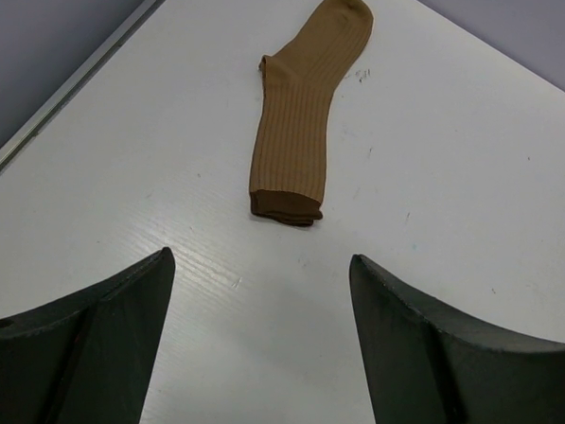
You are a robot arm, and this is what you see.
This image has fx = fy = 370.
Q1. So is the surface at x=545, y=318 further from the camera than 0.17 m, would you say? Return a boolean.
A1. true

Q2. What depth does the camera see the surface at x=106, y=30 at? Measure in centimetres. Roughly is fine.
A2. That's 43 cm.

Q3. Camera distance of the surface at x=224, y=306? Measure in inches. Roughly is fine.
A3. Roughly 14 in.

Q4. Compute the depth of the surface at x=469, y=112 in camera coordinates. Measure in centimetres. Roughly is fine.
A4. I'd estimate 49 cm.

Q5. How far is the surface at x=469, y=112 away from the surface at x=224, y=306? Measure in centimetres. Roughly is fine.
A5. I get 40 cm.

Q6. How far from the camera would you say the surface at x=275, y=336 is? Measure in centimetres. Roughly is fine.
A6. It's 35 cm away.

